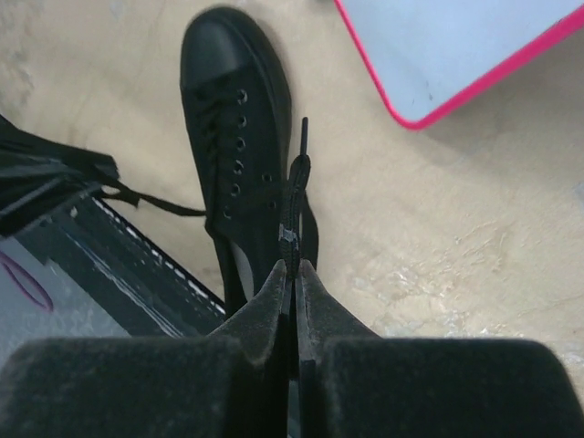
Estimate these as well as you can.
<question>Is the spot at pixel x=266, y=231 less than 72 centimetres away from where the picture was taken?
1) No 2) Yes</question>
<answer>2) Yes</answer>
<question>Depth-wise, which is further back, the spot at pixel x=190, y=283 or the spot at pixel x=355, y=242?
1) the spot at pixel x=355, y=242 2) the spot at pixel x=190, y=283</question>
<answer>2) the spot at pixel x=190, y=283</answer>
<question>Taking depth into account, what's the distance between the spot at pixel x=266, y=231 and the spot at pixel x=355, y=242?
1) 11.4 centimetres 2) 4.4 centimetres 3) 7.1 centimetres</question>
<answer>3) 7.1 centimetres</answer>
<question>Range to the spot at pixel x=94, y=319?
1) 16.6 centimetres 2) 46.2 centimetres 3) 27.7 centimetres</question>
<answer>2) 46.2 centimetres</answer>
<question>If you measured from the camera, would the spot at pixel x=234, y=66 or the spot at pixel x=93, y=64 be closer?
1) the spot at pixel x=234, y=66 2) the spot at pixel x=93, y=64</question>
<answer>1) the spot at pixel x=234, y=66</answer>
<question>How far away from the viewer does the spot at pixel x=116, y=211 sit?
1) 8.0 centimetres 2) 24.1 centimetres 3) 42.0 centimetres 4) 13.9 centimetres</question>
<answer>3) 42.0 centimetres</answer>
